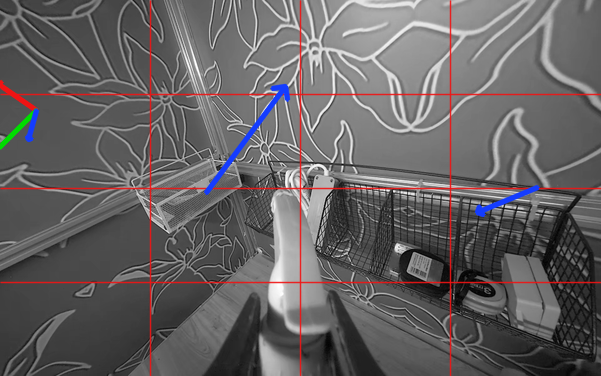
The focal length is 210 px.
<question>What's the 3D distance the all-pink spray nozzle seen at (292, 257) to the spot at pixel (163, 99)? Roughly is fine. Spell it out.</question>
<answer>seven hundred thirty-seven millimetres</answer>
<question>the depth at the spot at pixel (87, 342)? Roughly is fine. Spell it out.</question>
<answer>five hundred sixty-two millimetres</answer>
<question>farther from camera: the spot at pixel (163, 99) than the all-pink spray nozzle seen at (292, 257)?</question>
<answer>yes</answer>
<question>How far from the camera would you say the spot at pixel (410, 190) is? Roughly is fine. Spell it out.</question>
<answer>three hundred ninety-two millimetres</answer>
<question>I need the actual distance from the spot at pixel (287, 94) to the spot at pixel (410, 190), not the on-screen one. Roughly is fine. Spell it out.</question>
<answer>three hundred forty-four millimetres</answer>
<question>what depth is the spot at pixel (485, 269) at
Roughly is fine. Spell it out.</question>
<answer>three hundred ninety-eight millimetres</answer>
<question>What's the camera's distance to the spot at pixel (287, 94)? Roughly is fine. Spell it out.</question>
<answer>five hundred nineteen millimetres</answer>
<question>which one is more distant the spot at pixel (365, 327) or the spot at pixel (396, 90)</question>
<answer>the spot at pixel (365, 327)</answer>
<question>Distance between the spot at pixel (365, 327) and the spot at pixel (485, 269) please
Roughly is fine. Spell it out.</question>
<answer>three hundred twenty-nine millimetres</answer>
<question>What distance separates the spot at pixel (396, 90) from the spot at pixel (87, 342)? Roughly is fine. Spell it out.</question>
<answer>nine hundred thirty-eight millimetres</answer>
